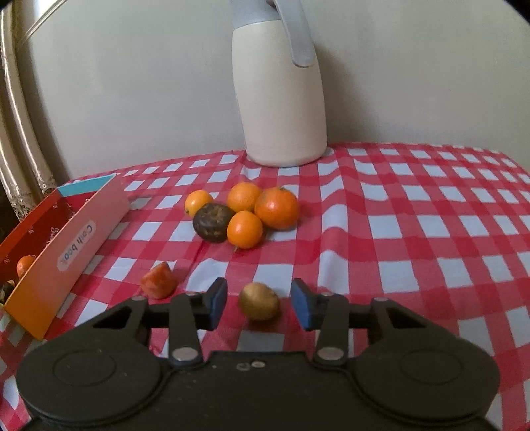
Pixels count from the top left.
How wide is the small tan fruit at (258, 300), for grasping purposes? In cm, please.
Edge to edge, the small tan fruit at (258, 300) spans 2.7 cm.
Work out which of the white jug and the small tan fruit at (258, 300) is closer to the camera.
The nearer to the camera, of the white jug and the small tan fruit at (258, 300), is the small tan fruit.
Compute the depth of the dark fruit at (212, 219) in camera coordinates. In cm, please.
The image puts the dark fruit at (212, 219) at a depth of 23.0 cm.
